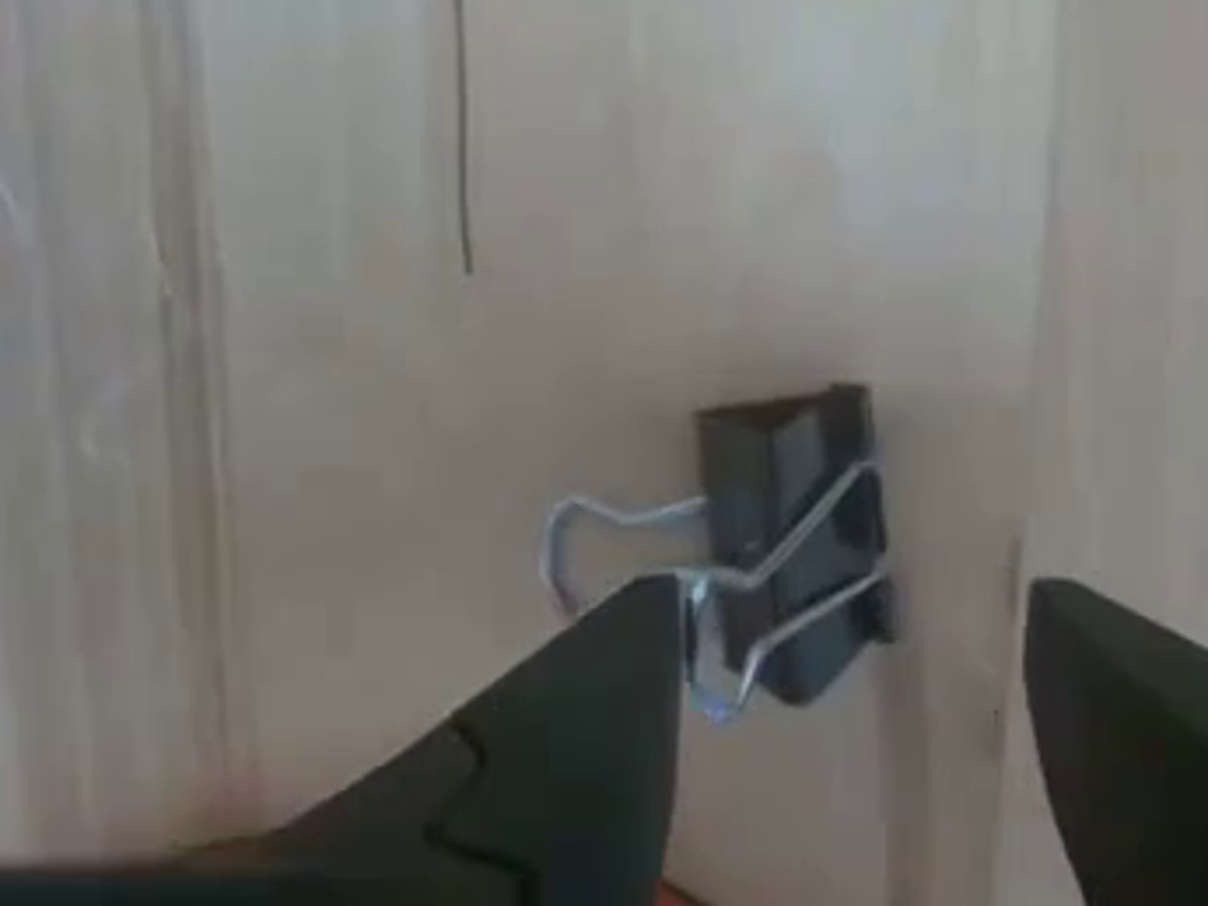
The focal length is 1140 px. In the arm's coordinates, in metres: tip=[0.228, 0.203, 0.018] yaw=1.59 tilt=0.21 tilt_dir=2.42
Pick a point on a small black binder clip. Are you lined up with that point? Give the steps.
Small black binder clip: at (800, 547)
Where the gripper would land: (832, 551)
Offset right in the image ≈ -0.004 m
Offset up in the image ≈ 0.001 m
Image right, in the arm's axes = (cos(yaw), sin(yaw)) = (cos(1.59), sin(1.59)) = (-0.019, 1.000)
Image up, in the arm's axes = (-sin(yaw), cos(yaw)) = (-1.000, -0.019)
Move = offset right × image right + offset up × image up = -0.004 × (-0.019, 1.000) + 0.001 × (-1.000, -0.019) = (-0.001, -0.004) m
New position = tip + move = (0.228, 0.203) + (-0.001, -0.004) = (0.227, 0.199) m
Distance to move = √((-0.001)² + (-0.004)²) = 0.004 m
Lined up (within 0.02 m)? 0.004 < 0.02, so yes
